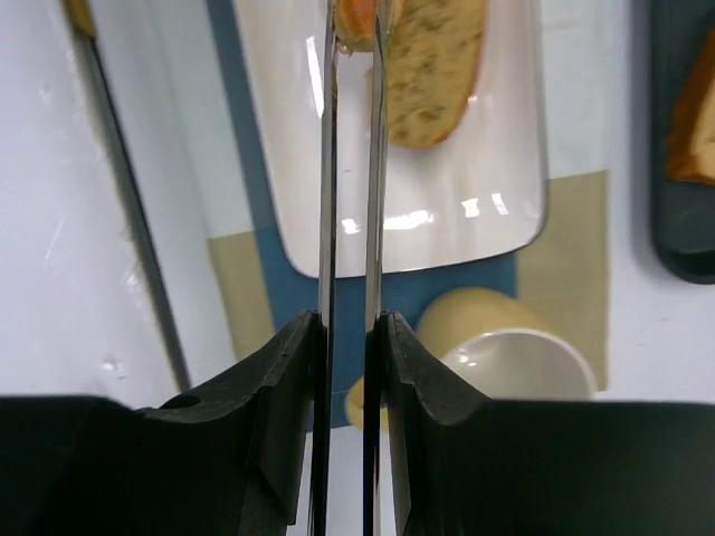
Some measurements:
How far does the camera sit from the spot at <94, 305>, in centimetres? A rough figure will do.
I'd estimate 29 centimetres.
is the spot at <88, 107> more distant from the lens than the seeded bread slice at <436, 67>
yes
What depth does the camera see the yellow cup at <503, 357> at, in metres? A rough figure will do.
I'd estimate 0.26 metres.
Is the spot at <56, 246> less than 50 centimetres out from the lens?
yes
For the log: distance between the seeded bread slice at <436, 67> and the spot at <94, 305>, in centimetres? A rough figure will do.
approx 26 centimetres
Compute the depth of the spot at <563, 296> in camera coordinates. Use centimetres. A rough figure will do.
About 28 centimetres from the camera.
